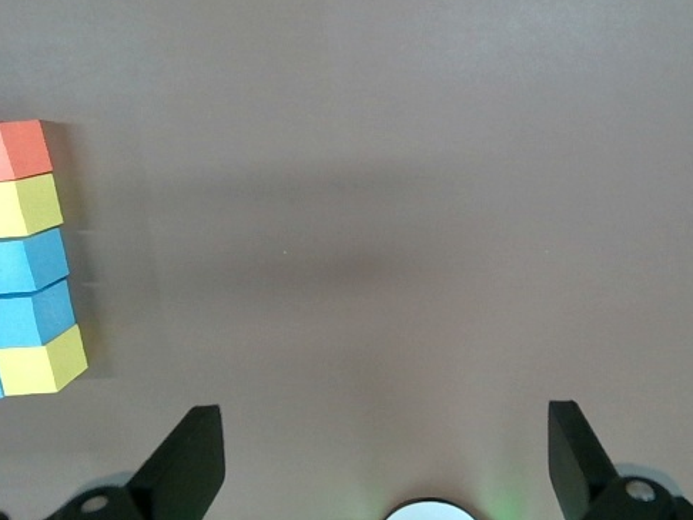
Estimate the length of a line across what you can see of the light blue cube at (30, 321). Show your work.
Physical size ≈ 6.1 cm
Edge pixels: (24, 294), (36, 345)
Size in pixels = √((36 - 24)² + (345 - 294)²) = 52 px
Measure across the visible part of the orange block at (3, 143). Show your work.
Physical size ≈ 6.1 cm
Edge pixels: (2, 122), (7, 180)
Size in pixels = √((7 - 2)² + (180 - 122)²) = 58 px
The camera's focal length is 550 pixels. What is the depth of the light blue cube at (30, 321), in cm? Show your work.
Depth = focal length · physical size / size in pixels = 550 · 6.1 / 52 = 64.5 cm
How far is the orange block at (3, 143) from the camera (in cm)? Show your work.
Depth = focal length · physical size / size in pixels = 550 · 6.1 / 58 = 57.8 cm
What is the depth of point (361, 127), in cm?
61.6
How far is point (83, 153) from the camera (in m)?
0.635
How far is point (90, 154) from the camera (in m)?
0.635
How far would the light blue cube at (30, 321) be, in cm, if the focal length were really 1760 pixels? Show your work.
Depth = focal length · physical size / size in pixels = 1760 · 6.1 / 52 = 206.5 cm
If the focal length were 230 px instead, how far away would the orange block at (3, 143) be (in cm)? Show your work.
Depth = focal length · physical size / size in pixels = 230 · 6.1 / 58 = 24.2 cm
